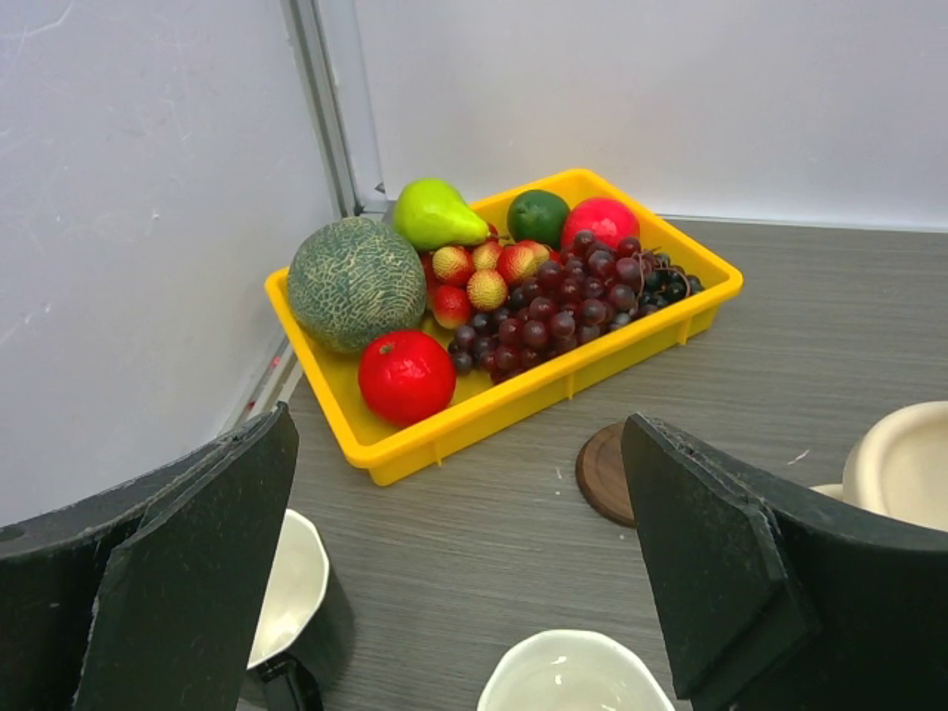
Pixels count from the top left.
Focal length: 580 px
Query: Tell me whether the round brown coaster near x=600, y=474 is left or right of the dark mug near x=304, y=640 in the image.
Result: right
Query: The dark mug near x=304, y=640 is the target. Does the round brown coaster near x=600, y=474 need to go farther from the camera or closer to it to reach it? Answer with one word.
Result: closer
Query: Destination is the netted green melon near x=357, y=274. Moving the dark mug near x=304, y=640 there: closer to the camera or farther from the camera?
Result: farther
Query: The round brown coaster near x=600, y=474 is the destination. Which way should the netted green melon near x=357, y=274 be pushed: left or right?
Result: right
